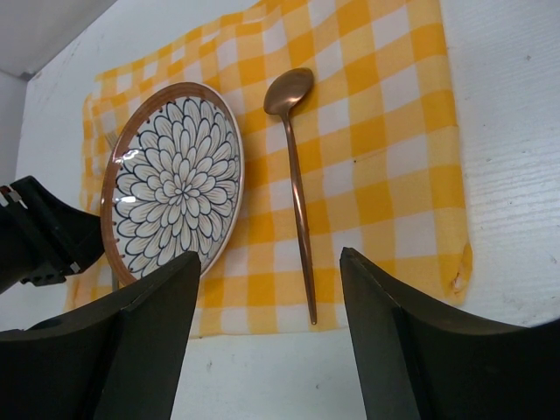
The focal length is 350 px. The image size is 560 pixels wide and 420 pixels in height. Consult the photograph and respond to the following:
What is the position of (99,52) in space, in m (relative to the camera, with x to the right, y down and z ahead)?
(-0.287, -0.252, 0.538)

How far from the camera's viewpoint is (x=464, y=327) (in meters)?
0.065

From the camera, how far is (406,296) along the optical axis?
9.1cm

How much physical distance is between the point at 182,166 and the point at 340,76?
7.13 inches

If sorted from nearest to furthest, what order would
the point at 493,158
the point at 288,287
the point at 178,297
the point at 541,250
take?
the point at 178,297
the point at 541,250
the point at 493,158
the point at 288,287

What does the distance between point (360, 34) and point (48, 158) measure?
56.6 cm

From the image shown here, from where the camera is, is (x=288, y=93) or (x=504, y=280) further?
(x=288, y=93)

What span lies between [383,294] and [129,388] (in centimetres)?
6.7

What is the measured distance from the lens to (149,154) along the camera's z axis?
1.244 ft

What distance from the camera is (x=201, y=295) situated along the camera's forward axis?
308 mm

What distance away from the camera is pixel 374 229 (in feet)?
0.727

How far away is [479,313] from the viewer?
196 millimetres

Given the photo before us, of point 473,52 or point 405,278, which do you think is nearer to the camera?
point 405,278

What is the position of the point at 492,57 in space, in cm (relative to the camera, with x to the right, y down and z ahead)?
(13.2, -9.7, 21.4)

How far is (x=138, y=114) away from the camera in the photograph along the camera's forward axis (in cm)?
36.5

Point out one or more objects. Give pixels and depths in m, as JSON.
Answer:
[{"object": "spoon", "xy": [296, 175], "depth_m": 0.269}]

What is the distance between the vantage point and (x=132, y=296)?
0.094 metres

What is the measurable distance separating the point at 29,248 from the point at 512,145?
1.232ft
